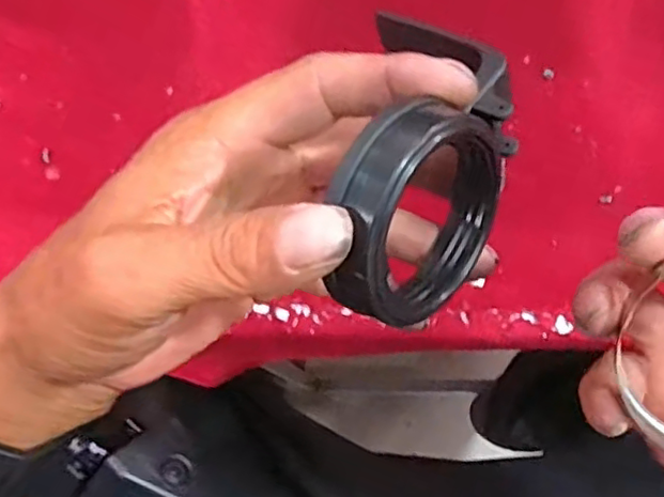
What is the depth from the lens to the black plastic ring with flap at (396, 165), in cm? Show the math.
Opposite edges: (461, 36), (381, 322)
Physical size across the line of sight ≈ 10.0 cm
Size in the image = sqrt((461 - 381)^2 + (322 - 36)^2) = 297 px
Focal length ≈ 670 px
Depth = focal length * physical size / size in the image = 670 * 10.0 / 297 = 22.6 cm
